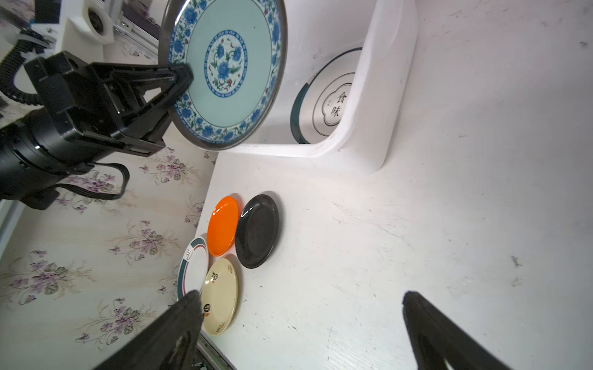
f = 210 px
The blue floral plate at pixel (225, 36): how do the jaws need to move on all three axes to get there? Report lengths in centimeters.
left by 7.4; up by 11.8; forward by 18.2

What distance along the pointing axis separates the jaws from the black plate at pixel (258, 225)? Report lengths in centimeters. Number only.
32.2

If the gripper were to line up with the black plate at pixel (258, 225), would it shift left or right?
left

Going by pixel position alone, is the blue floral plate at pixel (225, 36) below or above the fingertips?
above

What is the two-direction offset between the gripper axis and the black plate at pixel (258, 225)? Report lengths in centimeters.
left by 9.4; down by 20.4

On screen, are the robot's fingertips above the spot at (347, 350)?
yes

